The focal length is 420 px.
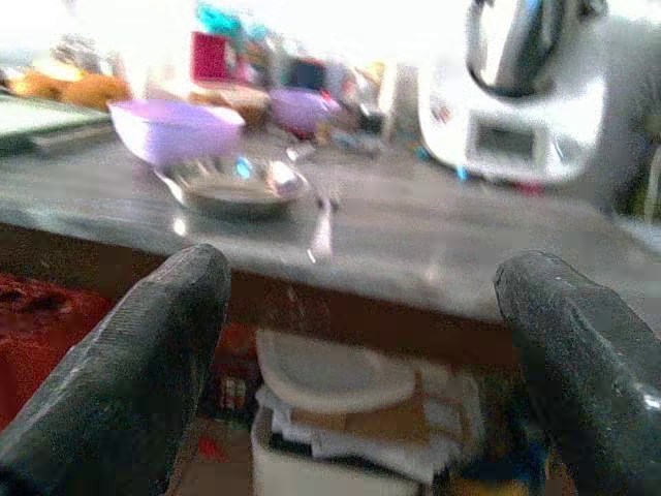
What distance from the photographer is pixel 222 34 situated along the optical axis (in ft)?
2.651

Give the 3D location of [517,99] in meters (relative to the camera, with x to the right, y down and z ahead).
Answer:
(0.307, -0.233, 0.671)

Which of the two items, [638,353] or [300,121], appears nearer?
[638,353]

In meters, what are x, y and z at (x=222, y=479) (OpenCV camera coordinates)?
(-0.231, 0.514, 0.899)

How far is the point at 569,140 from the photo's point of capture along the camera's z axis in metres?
0.643

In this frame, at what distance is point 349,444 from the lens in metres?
0.726

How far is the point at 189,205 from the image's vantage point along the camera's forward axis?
1.190 feet

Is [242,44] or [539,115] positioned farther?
[242,44]

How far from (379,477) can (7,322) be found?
24.66 inches

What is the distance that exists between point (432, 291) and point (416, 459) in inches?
21.34

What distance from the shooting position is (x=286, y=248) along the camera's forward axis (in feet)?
1.081

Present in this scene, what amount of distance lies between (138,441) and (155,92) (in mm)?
611

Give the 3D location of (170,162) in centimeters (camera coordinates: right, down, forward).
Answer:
(-16.6, -8.4, 43.6)

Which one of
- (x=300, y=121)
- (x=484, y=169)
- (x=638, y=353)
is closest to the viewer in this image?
(x=638, y=353)

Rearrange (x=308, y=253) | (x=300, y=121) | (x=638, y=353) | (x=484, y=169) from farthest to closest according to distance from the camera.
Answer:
(x=300, y=121) > (x=484, y=169) > (x=308, y=253) > (x=638, y=353)

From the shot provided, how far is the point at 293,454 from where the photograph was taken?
0.741 metres

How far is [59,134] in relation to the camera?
0.501 metres

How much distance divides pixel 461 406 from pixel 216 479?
54.6cm

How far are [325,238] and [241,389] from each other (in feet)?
2.441

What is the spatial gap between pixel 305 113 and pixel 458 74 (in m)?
0.269

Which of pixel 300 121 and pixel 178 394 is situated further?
pixel 300 121

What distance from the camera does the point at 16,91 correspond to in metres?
0.655

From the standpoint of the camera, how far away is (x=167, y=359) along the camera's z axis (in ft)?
0.217
